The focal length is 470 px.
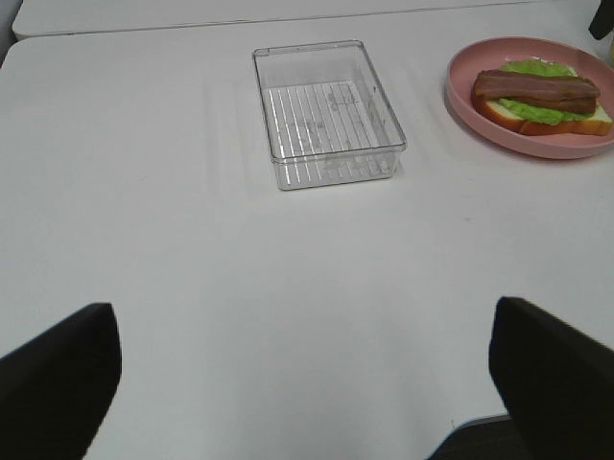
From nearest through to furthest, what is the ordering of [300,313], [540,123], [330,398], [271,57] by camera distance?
[330,398] → [300,313] → [540,123] → [271,57]

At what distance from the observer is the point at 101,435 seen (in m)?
0.327

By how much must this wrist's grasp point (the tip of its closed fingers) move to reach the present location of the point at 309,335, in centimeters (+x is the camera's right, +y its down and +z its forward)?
(0.3, 6.9, 25.6)

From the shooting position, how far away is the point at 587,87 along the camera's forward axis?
51.6 centimetres

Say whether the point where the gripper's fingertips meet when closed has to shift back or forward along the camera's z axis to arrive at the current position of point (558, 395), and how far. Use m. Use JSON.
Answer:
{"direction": "back", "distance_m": 0.026}

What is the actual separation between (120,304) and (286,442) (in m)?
0.175

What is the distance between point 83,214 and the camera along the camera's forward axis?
45.6cm

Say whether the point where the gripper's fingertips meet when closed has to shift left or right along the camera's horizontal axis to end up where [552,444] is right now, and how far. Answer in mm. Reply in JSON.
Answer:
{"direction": "right", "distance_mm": 50}

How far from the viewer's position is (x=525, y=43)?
61.1 cm

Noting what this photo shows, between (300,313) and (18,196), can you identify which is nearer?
(300,313)

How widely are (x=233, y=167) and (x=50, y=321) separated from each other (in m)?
0.220

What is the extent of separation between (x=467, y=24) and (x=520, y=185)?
0.321 meters

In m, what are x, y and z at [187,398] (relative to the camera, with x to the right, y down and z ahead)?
(-0.085, 0.137, 0.345)

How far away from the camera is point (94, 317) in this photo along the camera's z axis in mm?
107

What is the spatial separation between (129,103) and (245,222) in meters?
0.236

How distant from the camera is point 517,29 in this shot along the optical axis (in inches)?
27.02

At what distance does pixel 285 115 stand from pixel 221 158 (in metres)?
0.099

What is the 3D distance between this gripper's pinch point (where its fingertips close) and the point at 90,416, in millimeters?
52

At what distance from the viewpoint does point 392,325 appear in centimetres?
38.4

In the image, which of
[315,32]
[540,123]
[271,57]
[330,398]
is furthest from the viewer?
[315,32]

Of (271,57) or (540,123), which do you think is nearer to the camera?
(540,123)

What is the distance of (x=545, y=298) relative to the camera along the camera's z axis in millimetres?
402

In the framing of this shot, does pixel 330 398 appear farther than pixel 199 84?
No

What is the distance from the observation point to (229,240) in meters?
0.438

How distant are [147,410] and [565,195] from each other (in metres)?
0.427

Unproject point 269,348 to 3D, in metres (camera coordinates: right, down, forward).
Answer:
(-0.028, 0.109, 0.370)

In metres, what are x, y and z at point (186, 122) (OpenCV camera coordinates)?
(-0.136, -0.100, 0.546)
